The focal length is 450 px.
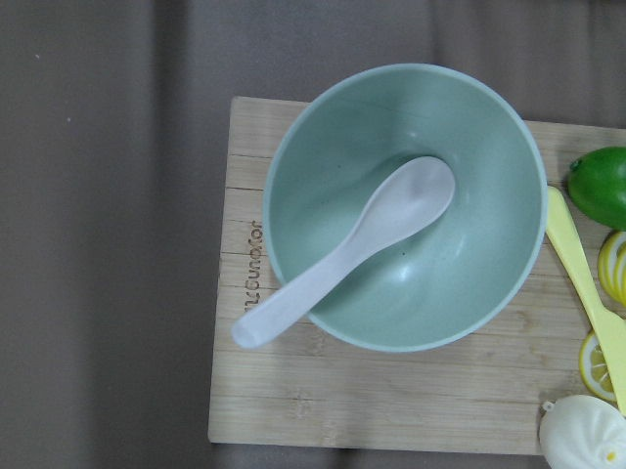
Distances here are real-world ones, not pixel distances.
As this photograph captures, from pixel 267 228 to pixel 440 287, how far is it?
0.107 m

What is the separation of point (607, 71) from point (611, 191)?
115 millimetres

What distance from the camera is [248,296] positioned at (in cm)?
30.9

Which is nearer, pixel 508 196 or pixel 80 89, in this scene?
pixel 508 196

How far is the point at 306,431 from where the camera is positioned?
31.3 cm

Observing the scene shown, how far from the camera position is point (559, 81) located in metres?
0.335

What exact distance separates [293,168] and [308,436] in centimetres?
19.6

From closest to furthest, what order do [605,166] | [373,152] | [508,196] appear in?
[508,196] < [373,152] < [605,166]

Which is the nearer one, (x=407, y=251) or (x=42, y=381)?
(x=407, y=251)

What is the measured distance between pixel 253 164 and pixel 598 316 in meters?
0.263

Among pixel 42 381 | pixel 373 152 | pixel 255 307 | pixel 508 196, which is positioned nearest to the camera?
pixel 255 307

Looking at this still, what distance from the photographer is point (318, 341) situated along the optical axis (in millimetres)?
312

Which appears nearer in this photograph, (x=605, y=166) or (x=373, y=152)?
(x=373, y=152)

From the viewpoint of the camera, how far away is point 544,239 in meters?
0.320

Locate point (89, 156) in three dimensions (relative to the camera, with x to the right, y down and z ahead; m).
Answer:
(-0.158, -0.054, 0.318)

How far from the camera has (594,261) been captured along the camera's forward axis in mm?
322

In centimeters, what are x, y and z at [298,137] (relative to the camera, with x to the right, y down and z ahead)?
(-0.7, -4.4, 20.6)

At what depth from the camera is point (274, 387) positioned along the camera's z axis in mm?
311

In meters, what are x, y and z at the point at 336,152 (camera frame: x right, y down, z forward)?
(0.012, -0.043, 0.242)

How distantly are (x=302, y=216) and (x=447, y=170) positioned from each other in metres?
0.085

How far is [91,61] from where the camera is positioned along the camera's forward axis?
1.044 feet

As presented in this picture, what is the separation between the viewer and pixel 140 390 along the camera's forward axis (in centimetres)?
31.7

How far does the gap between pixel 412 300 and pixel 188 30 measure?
243 mm
